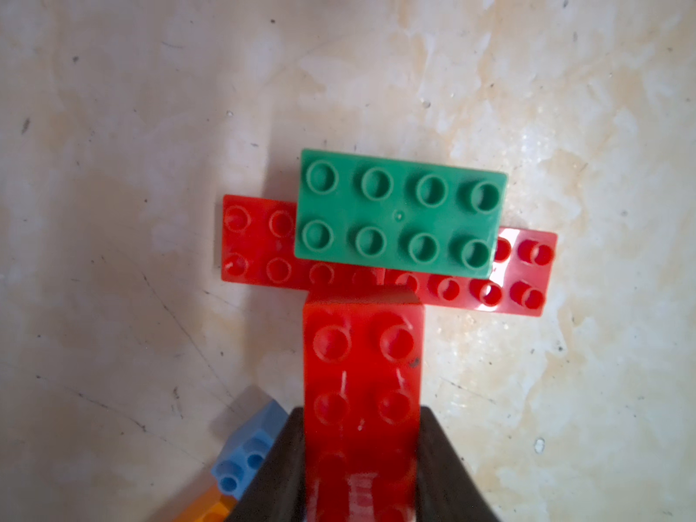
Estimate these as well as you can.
<question>Camera distance of the counter at x=118, y=225 in inches?</question>
<answer>Approximately 5.1 inches</answer>
<question>In terms of depth, which comes first from the camera: the spot at pixel x=504, y=78 or the red brick at x=363, y=361?</question>
<answer>The red brick at x=363, y=361</answer>
<question>How far is it from the red brick at x=363, y=361 over to the counter at x=118, y=225 in inches?</question>
<answer>Approximately 4.9 inches</answer>
<question>What's the depth to the spot at pixel x=520, y=140 in inches?</question>
<answer>Approximately 4.6 inches</answer>
<question>How far off is the green brick at x=399, y=212 from whoever took this picture in inches?</question>
<answer>Approximately 3.4 inches</answer>
<question>Is the spot at pixel x=386, y=390 or is the spot at pixel x=249, y=220 the farther one from the camera?</question>
<answer>The spot at pixel x=249, y=220</answer>
<question>Which one is deeper in the image, the spot at pixel x=287, y=117 or the spot at pixel x=555, y=439?</question>
<answer>The spot at pixel x=555, y=439</answer>
